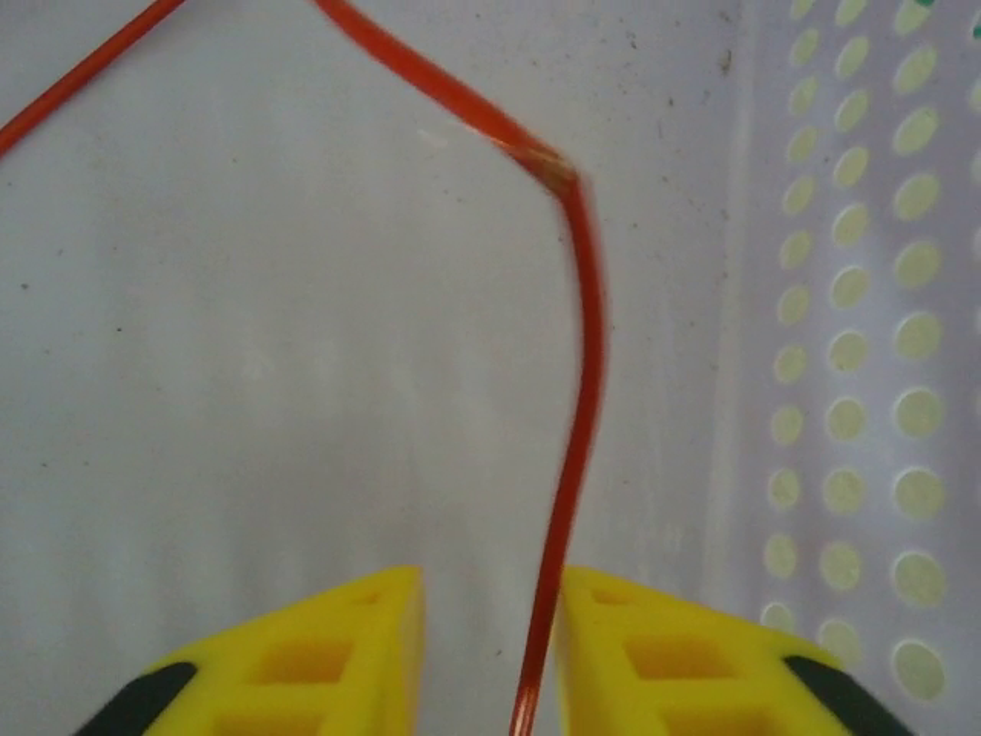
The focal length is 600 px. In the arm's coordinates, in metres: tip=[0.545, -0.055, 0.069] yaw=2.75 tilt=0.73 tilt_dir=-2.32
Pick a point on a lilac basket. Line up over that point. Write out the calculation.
Lilac basket: pixel (859, 384)
Spot straight below the gripper: (432, 572)
Error right in the image ≈ 0.077 m
Error up in the image ≈ 0.036 m
Image right, in the arm's axes = (cos(yaw), sin(yaw)) = (cos(2.75), sin(2.75)) = (-0.924, 0.382)
Image up, in the arm's axes = (-sin(yaw), cos(yaw)) = (-0.382, -0.924)
Move = error right * image right + error up * image up = 0.077 * (-0.924, 0.382) + 0.036 * (-0.382, -0.924) = (-0.085, -0.004) m
New position = tip + move = (0.545, -0.055) + (-0.085, -0.004) = (0.460, -0.059) m
Distance to move = sqrt((-0.085)^2 + (-0.004)^2) = 0.085 m
Lined up to begin with (within 0.02 m)? 0.085 >= 0.02, so no
